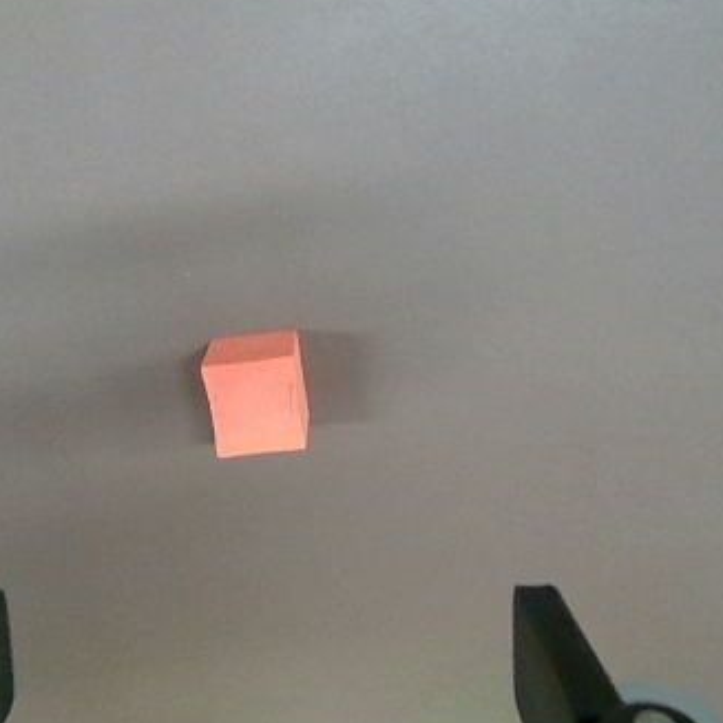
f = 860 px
Horizontally speaking, is the orange block right of the tool tip?
Answer:
no
Forward distance along the approach axis, fingertips to the orange block? I need it in centimetres. Leave out the unit.
Answer:
37.6
